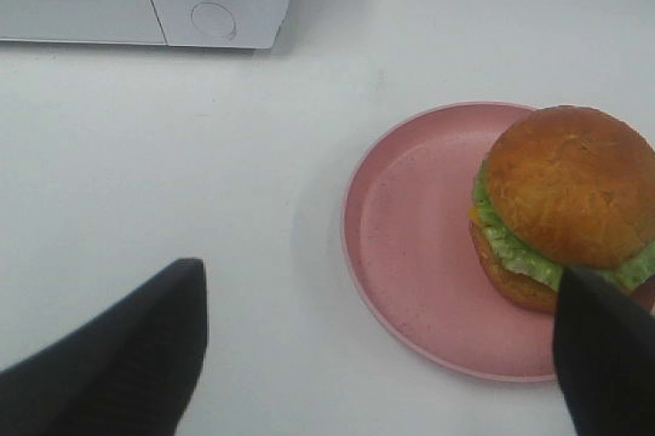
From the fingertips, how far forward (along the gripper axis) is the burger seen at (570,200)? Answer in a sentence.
Along where the gripper points, the separation between its tips and the burger seen at (570,200) is 7.1 in.
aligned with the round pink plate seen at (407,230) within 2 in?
no
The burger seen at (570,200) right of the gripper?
yes
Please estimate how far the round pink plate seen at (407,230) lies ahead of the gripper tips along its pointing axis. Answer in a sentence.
Measured along the approach axis, the fingertips are short of the round pink plate seen at (407,230) by 10.2 in.
